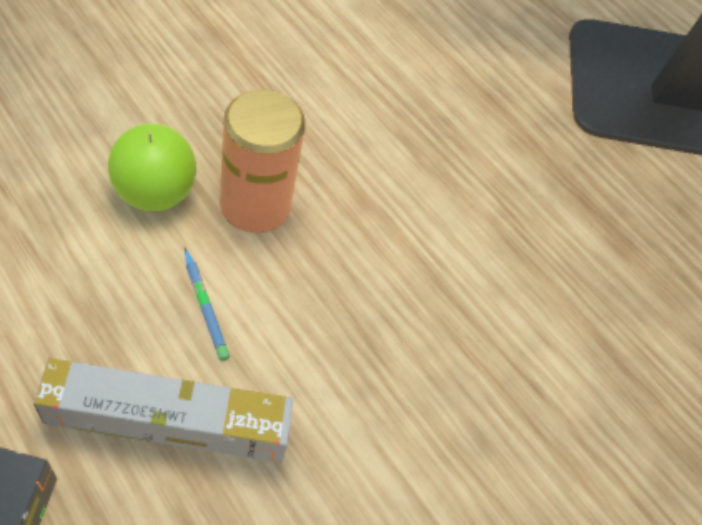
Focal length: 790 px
Q1. What distance separates the surface at (280,100) from the camera? [mm]
A1. 638 millimeters.

Q2. What distance separates the pen at (207,308) from the camera? [mm]
A2. 654 millimeters.

Q3. What distance separates the surface at (70,374) from the camera? [mm]
A3. 567 millimeters.

Q4. What distance separates the surface at (262,402) from the camera? [mm]
A4. 583 millimeters.

Q5. What distance separates the box at (163,409) from the camera? [mm]
A5. 566 millimeters.

Q6. What distance separates the surface at (498,268) from the camera? [mm]
A6. 738 millimeters.

